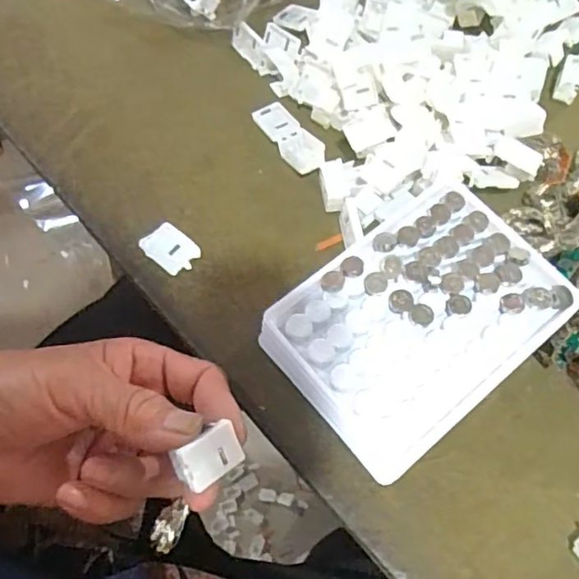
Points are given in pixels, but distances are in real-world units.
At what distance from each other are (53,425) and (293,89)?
0.768 ft

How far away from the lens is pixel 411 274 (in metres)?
0.283

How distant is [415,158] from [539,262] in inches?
3.46

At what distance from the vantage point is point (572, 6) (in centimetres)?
39.7

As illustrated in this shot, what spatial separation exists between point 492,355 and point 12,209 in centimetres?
109.1

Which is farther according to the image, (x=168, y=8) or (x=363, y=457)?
(x=168, y=8)

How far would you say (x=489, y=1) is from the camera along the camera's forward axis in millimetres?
357

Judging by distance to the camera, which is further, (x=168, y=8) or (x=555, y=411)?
(x=168, y=8)

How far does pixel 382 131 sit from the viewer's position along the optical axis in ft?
1.075

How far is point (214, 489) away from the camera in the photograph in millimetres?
234

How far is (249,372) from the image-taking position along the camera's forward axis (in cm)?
28.6

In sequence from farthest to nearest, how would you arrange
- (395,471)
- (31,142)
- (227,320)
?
1. (31,142)
2. (227,320)
3. (395,471)

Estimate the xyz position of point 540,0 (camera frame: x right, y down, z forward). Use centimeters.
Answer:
(16.3, -18.7, 37.7)

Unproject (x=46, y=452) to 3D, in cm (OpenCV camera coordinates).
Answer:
(-10.8, 7.3, 25.5)

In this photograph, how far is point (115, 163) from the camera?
1.096 ft

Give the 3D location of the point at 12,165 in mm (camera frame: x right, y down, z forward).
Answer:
(-546, -244, 1144)

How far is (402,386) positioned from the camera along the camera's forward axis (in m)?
0.265

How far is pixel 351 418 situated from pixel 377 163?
14.4 centimetres

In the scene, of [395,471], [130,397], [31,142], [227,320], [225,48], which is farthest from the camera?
[225,48]

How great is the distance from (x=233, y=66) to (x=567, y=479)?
30.4 cm

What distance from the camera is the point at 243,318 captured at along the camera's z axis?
298 millimetres

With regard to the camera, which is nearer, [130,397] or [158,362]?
[130,397]

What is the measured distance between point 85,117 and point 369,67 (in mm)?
170
